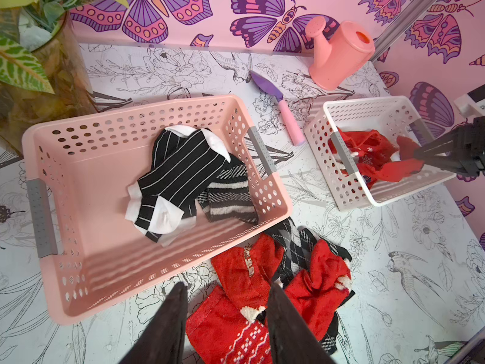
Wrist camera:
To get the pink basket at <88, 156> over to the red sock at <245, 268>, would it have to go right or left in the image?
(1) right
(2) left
1
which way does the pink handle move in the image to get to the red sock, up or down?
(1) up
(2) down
2
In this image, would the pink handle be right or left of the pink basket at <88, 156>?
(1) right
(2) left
1
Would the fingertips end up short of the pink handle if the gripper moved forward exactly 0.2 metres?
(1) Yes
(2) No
1
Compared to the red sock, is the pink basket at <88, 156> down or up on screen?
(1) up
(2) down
1
